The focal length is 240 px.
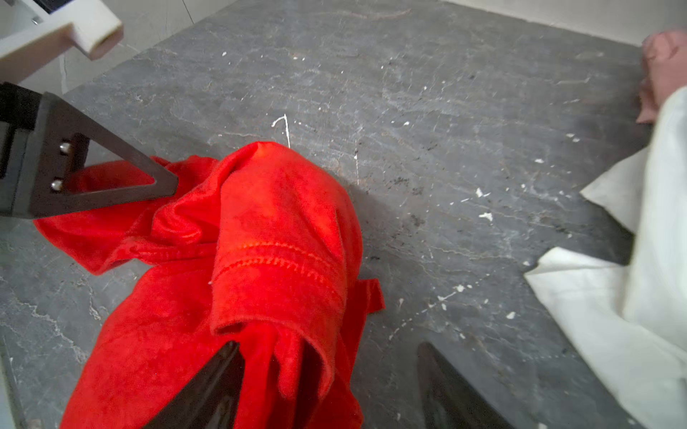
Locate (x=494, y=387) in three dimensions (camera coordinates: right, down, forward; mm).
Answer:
(109, 108, 159)

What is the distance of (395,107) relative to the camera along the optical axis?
11.82 inches

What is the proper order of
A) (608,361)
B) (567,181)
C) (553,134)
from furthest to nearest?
(553,134) > (567,181) > (608,361)

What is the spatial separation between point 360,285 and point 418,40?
0.369 m

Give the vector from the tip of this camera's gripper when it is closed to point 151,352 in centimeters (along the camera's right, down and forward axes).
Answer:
(-8.2, 1.0, 1.8)

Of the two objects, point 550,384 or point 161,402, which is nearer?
point 161,402

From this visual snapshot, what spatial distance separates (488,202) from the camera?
225 mm

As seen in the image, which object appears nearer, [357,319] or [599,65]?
[357,319]

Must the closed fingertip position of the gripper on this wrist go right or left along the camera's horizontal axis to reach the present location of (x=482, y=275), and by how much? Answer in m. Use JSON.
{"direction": "right", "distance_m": 0.124}

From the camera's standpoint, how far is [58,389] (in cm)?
18.2

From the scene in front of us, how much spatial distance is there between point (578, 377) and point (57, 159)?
1.186 feet

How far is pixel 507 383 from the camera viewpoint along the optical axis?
159mm

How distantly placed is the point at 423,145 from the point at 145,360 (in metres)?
0.278

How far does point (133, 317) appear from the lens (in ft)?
0.405

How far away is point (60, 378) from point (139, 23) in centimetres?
57.5

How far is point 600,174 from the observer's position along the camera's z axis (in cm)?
22.7

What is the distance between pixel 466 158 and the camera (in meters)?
0.252

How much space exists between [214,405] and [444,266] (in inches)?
7.22

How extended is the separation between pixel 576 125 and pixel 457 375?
324 millimetres

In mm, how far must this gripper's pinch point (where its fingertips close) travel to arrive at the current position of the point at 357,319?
91

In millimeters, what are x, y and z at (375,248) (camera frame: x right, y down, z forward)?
(40, 29, 214)

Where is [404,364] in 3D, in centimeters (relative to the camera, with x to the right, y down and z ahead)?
(5.3, 10.0, 17.0)

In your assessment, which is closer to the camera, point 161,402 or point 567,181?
point 161,402

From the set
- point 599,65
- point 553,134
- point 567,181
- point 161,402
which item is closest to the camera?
point 161,402

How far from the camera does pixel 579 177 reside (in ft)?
0.749

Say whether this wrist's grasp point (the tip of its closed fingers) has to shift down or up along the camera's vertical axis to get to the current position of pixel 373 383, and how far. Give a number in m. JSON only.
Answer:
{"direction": "down", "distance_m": 0.059}

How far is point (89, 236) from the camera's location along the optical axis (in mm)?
161
